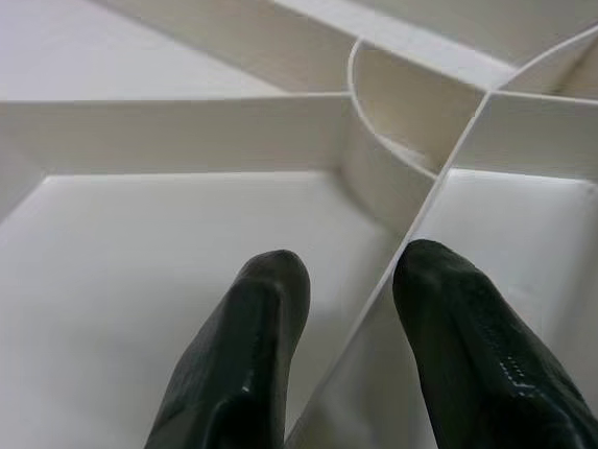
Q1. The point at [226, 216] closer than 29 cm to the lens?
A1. yep

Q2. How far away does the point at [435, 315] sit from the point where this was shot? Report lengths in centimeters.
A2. roughly 7.2 cm

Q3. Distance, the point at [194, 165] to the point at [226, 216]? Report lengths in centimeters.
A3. roughly 2.4 cm

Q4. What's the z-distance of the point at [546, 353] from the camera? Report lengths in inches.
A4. roughly 2.4 in

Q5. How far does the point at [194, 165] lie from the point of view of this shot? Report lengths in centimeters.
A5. roughly 15.9 cm

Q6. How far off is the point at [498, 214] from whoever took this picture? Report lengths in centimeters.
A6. roughly 13.0 cm

